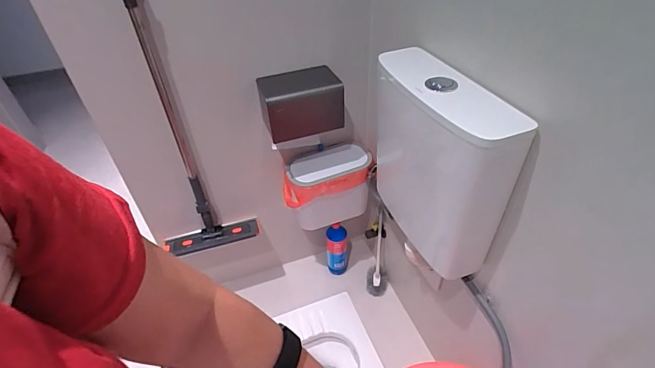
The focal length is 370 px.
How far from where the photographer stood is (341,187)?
1.124 m

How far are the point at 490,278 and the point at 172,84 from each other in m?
0.895

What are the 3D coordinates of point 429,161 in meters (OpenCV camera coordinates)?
(0.306, -0.068, 1.123)

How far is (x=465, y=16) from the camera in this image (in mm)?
688

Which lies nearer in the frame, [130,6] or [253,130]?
[130,6]

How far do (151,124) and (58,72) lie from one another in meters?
0.223

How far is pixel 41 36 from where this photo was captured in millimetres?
797

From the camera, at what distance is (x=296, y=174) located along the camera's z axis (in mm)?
1119

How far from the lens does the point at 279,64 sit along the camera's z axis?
102.5 cm

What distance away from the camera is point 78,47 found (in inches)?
35.37

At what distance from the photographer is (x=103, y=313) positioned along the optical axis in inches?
8.27

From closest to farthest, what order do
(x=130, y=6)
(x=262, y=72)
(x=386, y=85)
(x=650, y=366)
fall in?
(x=650, y=366)
(x=130, y=6)
(x=386, y=85)
(x=262, y=72)

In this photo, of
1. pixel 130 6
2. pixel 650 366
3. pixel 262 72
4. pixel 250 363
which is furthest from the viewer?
pixel 262 72

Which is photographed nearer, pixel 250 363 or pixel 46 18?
pixel 250 363

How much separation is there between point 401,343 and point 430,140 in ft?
2.481

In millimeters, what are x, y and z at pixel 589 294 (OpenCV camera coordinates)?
(462, 194, 656)

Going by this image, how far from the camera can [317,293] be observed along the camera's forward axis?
4.702 ft

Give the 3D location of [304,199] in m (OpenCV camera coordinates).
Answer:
(-0.069, 0.046, 1.123)

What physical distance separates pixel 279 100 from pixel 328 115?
13.7 centimetres

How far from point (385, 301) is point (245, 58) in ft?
3.154

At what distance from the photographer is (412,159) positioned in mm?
1139

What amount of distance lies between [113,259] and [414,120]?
0.911 meters

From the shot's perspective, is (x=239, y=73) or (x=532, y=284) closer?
(x=532, y=284)
